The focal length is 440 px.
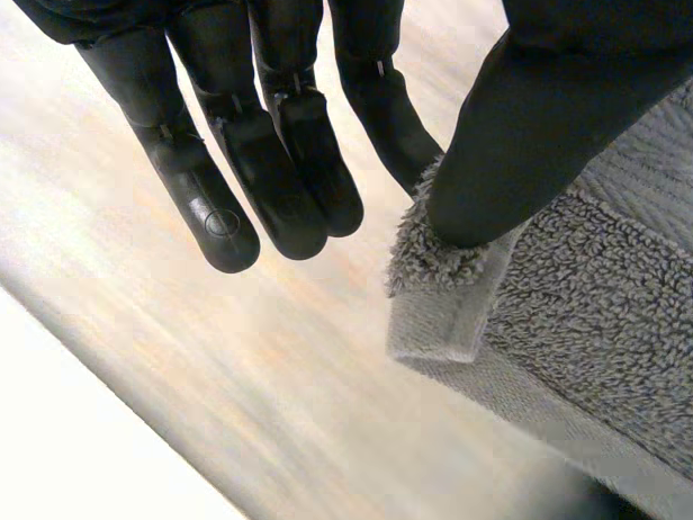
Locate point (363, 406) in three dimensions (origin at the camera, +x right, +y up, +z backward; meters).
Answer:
(0.021, -0.179, -0.535)

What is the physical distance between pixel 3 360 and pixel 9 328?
0.141 ft

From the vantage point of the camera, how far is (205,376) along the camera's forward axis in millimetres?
569

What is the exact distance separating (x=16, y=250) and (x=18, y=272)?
1.25 inches

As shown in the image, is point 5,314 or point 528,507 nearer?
point 528,507

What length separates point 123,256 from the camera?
592 mm

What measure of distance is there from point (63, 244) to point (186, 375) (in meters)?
0.251

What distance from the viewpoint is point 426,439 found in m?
0.521

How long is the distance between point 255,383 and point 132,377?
173mm

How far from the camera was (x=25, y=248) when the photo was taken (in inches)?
24.17

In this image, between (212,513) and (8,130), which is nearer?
(212,513)

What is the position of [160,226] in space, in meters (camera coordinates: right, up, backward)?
(-0.247, 0.044, -0.586)

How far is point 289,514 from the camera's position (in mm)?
544

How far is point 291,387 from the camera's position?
21.66 inches

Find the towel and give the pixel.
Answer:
(597, 315)

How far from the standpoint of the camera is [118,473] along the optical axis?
54.5 cm

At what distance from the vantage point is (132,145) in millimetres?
596
